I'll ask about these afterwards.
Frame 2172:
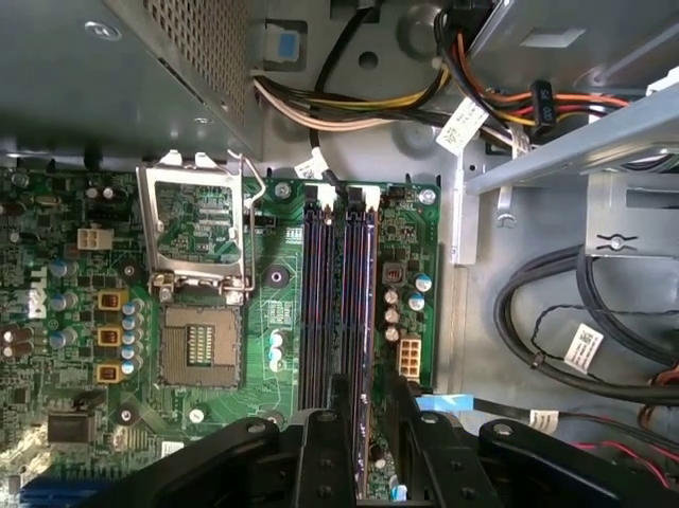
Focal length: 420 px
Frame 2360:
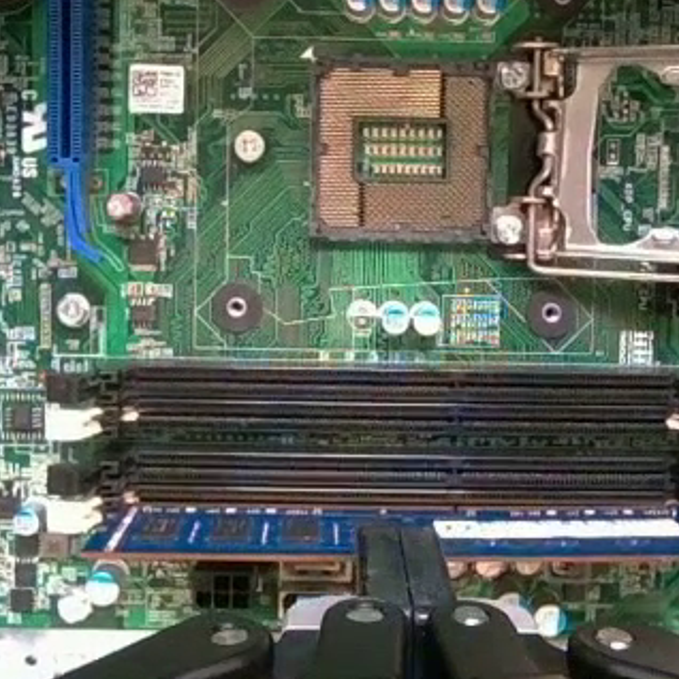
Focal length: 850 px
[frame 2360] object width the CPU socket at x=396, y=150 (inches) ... 1.6
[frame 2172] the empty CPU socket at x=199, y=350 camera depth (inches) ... 8.4
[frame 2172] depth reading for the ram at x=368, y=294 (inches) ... 7.9
